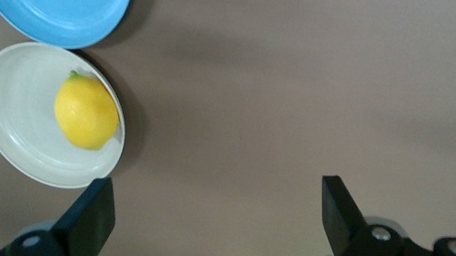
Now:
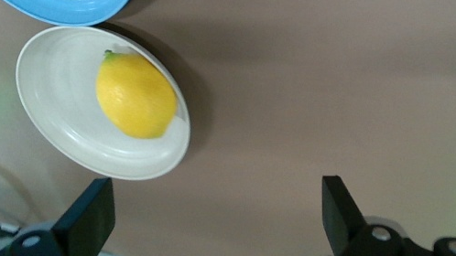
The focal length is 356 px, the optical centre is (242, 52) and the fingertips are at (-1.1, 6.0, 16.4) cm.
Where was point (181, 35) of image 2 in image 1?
[137, 73]
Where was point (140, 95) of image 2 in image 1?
[92, 112]
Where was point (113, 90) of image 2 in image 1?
[70, 103]
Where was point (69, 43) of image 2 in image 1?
[39, 57]
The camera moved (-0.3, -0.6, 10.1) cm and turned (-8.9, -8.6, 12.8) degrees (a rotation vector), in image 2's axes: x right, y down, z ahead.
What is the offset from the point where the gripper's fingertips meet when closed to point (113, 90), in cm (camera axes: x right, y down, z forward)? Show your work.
Same point in image 1: (70, 103)
Lens distortion: small
Corrected for the turn = (70, 103) rotated by (8.9, 8.6, -12.8) degrees = (142, 75)
Shift in x = 142 − 113 = 29 px
Pixels from centre = 142 − 242 = -100 px
Depth = (focal length × move right − pixels from centre × move ahead) / shift = (356 × (-0.3) − (-100) × 10.1) / 29 = (-106.8 − (-1010)) / 29 = 903.2 / 29 = 31.1 cm
Right of the camera = (x − centre x) × depth / focal length = (113 − 242) × 31.1 / 356 = -11.3 cm
Down from the camera = (y − centre y) × depth / focal length = (90 − 52) × 31.1 / 356 = 3.3 cm
Offset = (right, down, depth) − fingertips = (-11.3, 3.3, 31.1) − (-1.1, 6.0, 16.4) = (-10.2, -2.7, 14.7) cm
Between the fingers? no
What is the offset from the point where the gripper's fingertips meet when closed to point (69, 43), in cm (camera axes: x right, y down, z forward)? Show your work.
Same point in image 1: (39, 57)
Lens distortion: small
Corrected for the turn = (39, 57) rotated by (8.9, 8.6, -12.8) degrees = (104, 40)
Shift in x = 104 − 69 = 35 px
Pixels from centre = 104 − 242 = -138 px
Depth = (focal length × move right − pixels from centre × move ahead) / shift = (356 × (-0.3) − (-138) × 10.1) / 35 = (-106.8 − (-1393.8)) / 35 = 1287 / 35 = 36.8 cm
Right of the camera ≈ -18.1 cm
Down from the camera ≈ -1.0 cm
Offset = (right, down, depth) − fingertips = (-18.1, -1.0, 36.8) − (-1.1, 6.0, 16.4) = (-17.0, -7.0, 20.4) cm
Between the fingers? no
